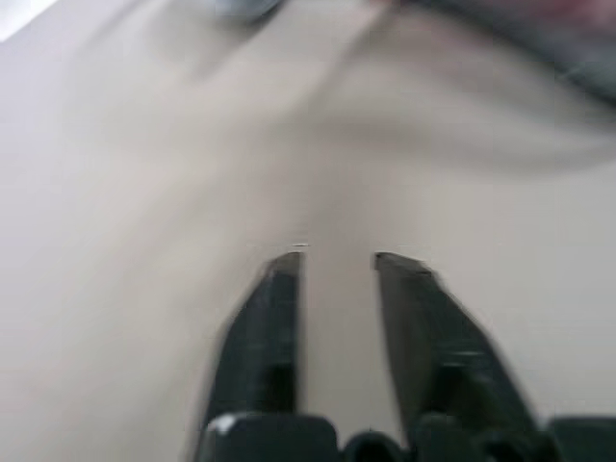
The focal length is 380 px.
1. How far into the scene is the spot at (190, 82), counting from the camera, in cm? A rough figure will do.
Around 20 centimetres
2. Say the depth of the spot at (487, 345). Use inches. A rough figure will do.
Around 3 inches
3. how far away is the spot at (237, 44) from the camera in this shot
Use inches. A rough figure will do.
Around 8 inches
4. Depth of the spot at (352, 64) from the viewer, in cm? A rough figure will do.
Around 18 centimetres
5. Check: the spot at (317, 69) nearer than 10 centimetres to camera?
No
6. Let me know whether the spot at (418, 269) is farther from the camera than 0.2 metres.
No
